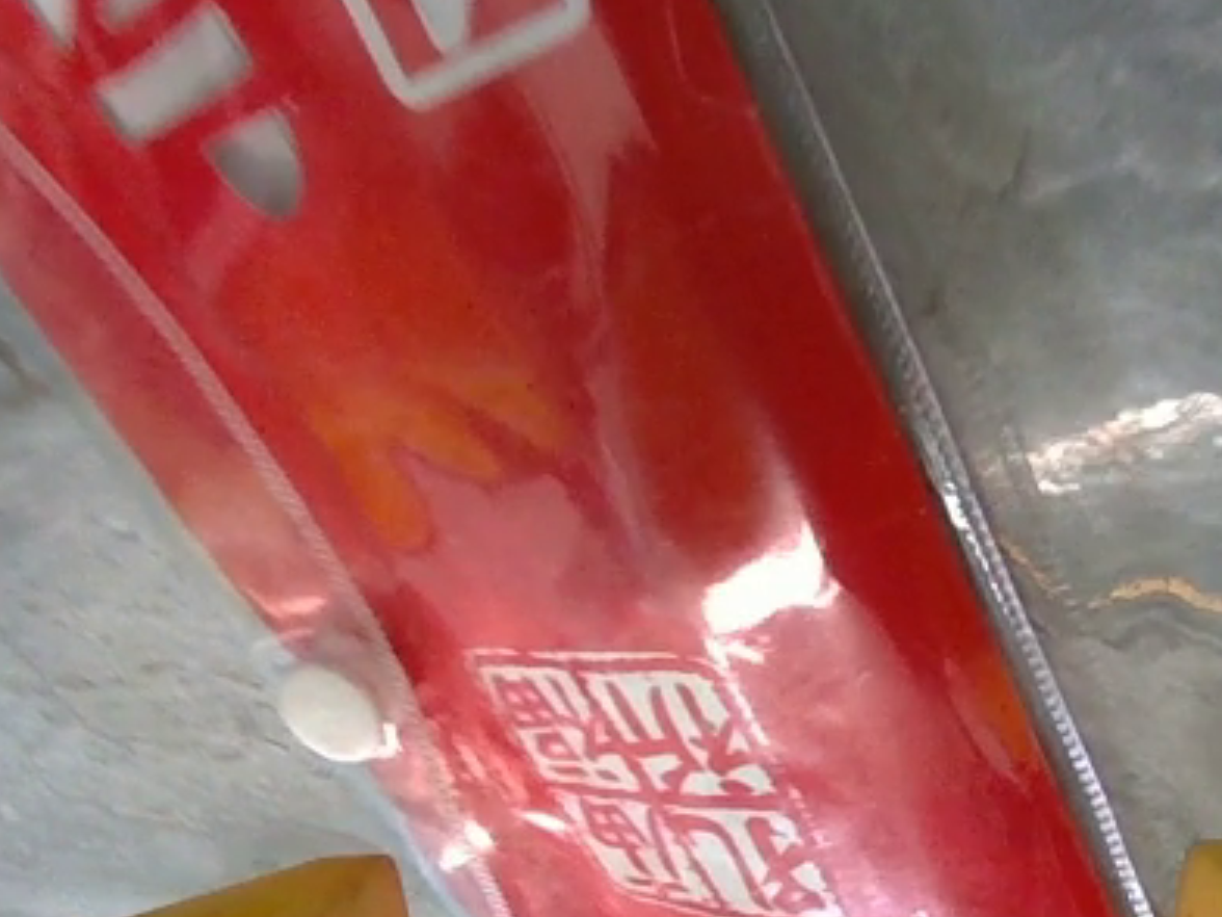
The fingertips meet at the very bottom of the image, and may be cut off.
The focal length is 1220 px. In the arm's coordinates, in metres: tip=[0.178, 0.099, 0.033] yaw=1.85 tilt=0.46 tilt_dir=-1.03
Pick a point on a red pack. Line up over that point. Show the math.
Red pack: at (288, 23)
Going straight down, the gripper lands at: (871, 766)
Error right in the picture: about -0.045 m
Error up in the picture: about 0.060 m
Picture right, in the arm's axes = (cos(yaw), sin(yaw)) = (cos(1.85), sin(1.85)) = (-0.276, 0.961)
Picture up, in the arm's axes = (-sin(yaw), cos(yaw)) = (-0.961, -0.276)
Move = error right * picture right + error up * picture up = -0.045 * (-0.276, 0.961) + 0.060 * (-0.961, -0.276) = (-0.045, -0.060) m
Goal = tip + move = (0.178, 0.099) + (-0.045, -0.060) = (0.133, 0.039) m
Distance to move = sqrt((-0.045)^2 + (-0.060)^2) = 0.075 m
Lined up already (within 0.02 m)? 0.075 >= 0.02, so no
